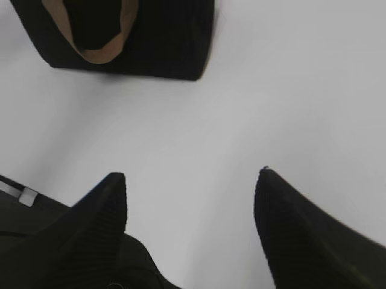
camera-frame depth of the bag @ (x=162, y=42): 38.2 cm
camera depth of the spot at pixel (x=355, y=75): 42.3 cm
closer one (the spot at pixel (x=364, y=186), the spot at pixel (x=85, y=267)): the spot at pixel (x=85, y=267)
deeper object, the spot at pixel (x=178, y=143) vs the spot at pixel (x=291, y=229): the spot at pixel (x=178, y=143)
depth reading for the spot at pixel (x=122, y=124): 41.4 cm
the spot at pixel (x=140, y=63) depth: 41.9 cm
